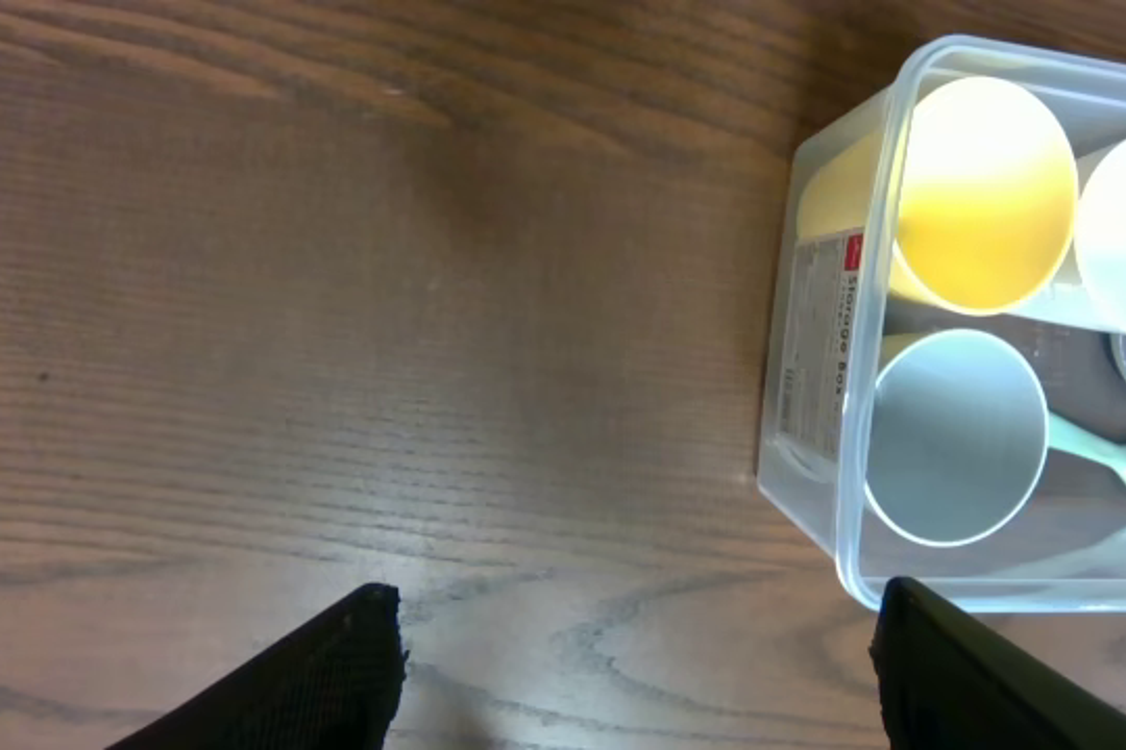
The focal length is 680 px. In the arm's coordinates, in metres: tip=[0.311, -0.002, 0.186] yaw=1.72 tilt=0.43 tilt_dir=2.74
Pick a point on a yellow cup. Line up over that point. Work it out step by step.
Yellow cup: pixel (987, 205)
Going straight down, the gripper lands at: (519, 423)
Gap right in the picture ≈ 0.168 m
Gap up in the picture ≈ 0.088 m
Picture right, in the arm's axes = (cos(yaw), sin(yaw)) = (cos(1.72), sin(1.72)) = (-0.149, 0.989)
Picture up, in the arm's axes = (-sin(yaw), cos(yaw)) = (-0.989, -0.149)
Move = gap right * picture right + gap up * picture up = 0.168 * (-0.149, 0.989) + 0.088 * (-0.989, -0.149) = (-0.112, 0.153) m
New position = tip + move = (0.311, -0.002) + (-0.112, 0.153) = (0.199, 0.151) m
Length of the move = sqrt((-0.112)^2 + 0.153^2) = 0.190 m
Already lined up (within 0.02 m)? 0.190 >= 0.02, so no
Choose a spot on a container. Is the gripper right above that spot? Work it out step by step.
Container: pixel (1112, 576)
Going straight down, the gripper lands at: (519, 423)
Gap right in the picture ≈ 0.227 m
Gap up in the picture ≈ -0.055 m
Picture right, in the arm's axes = (cos(yaw), sin(yaw)) = (cos(1.72), sin(1.72)) = (-0.149, 0.989)
Picture up, in the arm's axes = (-sin(yaw), cos(yaw)) = (-0.989, -0.149)
Move = gap right * picture right + gap up * picture up = 0.227 * (-0.149, 0.989) + (-0.055) * (-0.989, -0.149) = (0.021, 0.233) m
New position = tip + move = (0.311, -0.002) + (0.021, 0.233) = (0.332, 0.231) m
Length of the move = sqrt(0.021^2 + 0.233^2) = 0.234 m
Lined up (within 0.02 m)? 0.234 >= 0.02, so no
